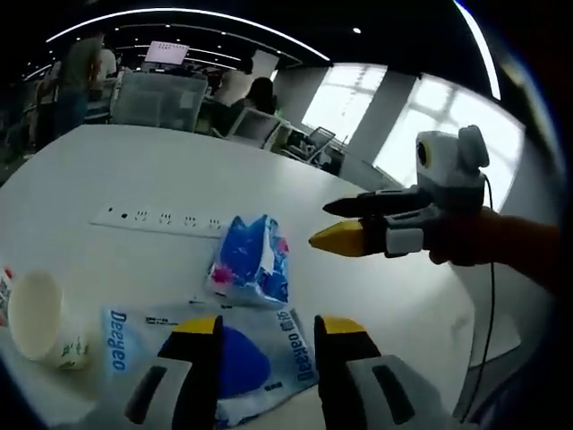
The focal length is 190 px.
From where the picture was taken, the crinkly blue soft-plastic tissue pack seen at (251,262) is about 0.231 m away.
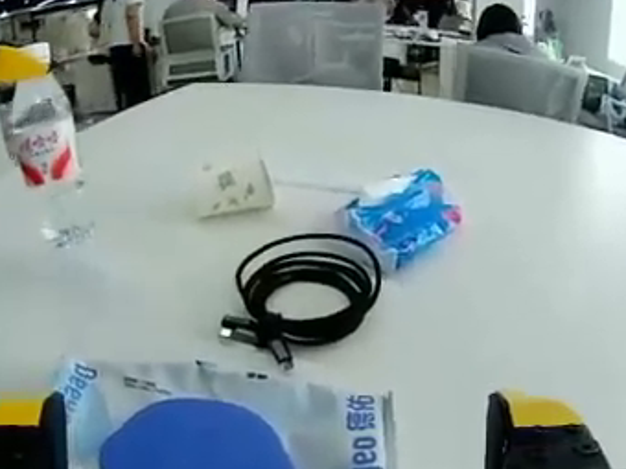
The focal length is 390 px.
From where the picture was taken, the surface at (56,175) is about 0.265 m away.
